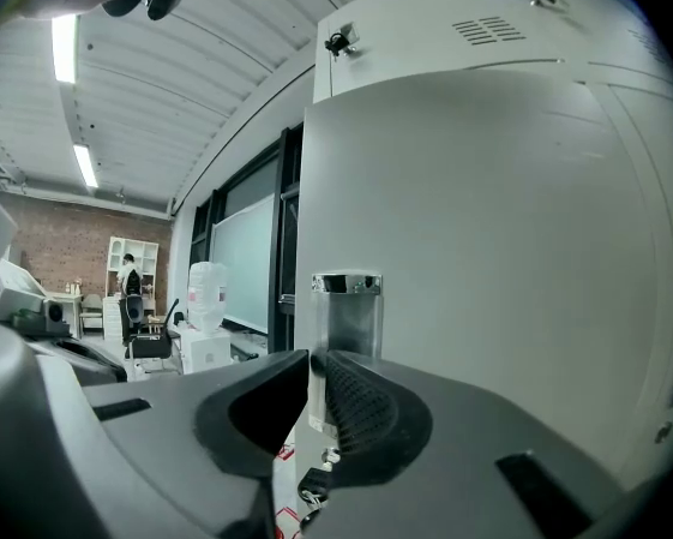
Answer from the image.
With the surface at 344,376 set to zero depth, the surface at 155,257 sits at 2.63 m.
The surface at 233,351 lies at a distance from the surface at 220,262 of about 1.21 m.
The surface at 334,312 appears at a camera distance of 0.11 m.
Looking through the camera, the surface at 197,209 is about 2.86 m away.
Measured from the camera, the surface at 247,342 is 1.97 m away.
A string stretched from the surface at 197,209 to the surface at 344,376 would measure 4.08 m.
